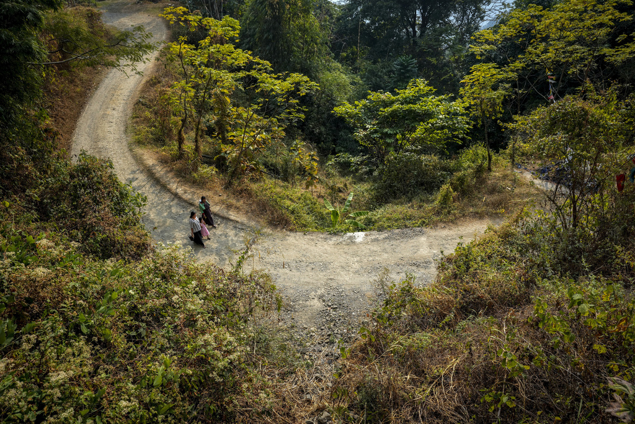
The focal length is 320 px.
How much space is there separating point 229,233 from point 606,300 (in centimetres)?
932

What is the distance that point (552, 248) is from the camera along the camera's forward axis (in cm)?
709

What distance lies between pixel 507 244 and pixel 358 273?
12.6 ft

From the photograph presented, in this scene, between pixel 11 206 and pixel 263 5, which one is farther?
pixel 263 5

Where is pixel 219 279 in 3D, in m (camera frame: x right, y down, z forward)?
(-2.10, 1.43, 6.92)

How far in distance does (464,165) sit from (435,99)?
355 cm

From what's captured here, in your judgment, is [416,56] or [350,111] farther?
[416,56]

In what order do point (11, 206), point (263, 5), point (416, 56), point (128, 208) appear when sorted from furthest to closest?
1. point (416, 56)
2. point (263, 5)
3. point (128, 208)
4. point (11, 206)

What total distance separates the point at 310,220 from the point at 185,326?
7.28 m

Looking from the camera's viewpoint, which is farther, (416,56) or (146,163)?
(416,56)

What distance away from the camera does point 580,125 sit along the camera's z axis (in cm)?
743

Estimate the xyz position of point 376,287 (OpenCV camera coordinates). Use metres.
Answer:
(1.49, 1.89, 8.14)

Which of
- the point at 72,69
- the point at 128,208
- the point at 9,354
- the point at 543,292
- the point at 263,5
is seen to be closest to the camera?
the point at 9,354

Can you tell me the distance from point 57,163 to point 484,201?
13690mm

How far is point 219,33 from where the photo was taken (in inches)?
476

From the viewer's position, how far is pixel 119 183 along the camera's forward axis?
29.2 ft

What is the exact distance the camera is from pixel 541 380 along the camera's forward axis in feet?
13.0

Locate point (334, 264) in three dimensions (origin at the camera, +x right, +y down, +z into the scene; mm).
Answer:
(504, 1557, 9555)

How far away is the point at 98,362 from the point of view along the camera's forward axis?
4121 mm

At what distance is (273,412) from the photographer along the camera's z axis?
453 cm

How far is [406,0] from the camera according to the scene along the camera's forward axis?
29.1 meters

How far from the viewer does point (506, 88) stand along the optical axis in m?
17.4

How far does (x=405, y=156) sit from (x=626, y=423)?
12.3 metres
